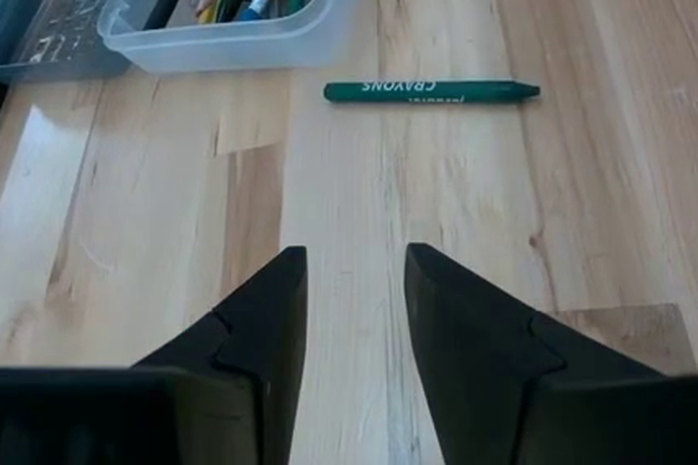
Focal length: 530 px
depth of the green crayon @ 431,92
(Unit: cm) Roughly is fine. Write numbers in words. twenty-one centimetres
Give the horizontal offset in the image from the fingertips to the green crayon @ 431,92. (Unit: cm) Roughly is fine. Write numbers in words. right four centimetres
